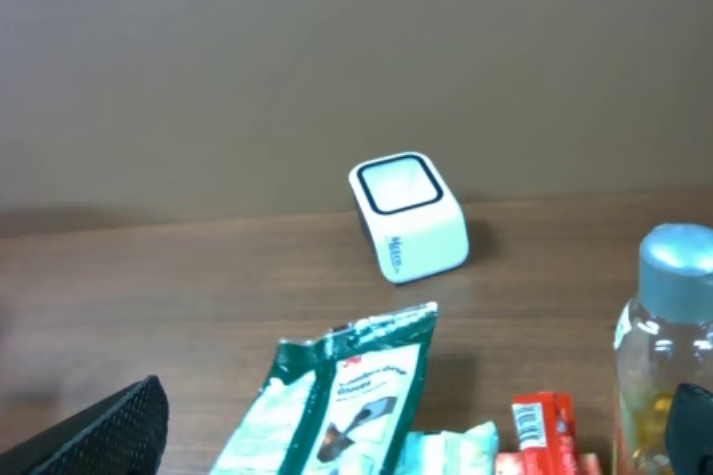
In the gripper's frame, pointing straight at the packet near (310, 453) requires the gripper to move down.
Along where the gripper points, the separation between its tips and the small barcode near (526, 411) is 146 mm.
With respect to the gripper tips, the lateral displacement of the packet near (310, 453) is 63 mm left.
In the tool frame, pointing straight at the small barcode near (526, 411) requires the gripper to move down.
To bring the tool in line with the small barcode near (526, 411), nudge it right.
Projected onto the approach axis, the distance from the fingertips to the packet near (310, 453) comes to 145 mm.
